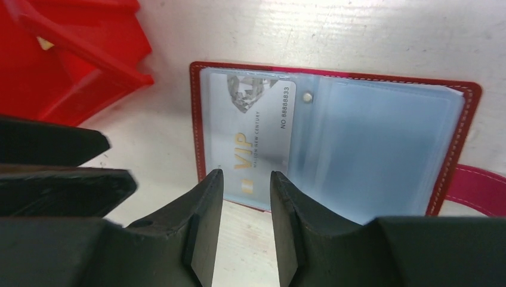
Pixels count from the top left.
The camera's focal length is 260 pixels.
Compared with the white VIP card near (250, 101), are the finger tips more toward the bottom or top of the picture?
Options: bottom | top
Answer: bottom
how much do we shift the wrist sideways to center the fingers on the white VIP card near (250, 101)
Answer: right: 3 mm
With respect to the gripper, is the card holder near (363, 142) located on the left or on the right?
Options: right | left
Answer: right
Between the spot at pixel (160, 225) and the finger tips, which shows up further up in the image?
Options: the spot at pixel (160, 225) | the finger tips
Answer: the finger tips
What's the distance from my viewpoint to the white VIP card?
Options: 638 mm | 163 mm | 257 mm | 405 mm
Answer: 163 mm
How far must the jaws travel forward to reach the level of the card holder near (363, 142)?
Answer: 8 mm
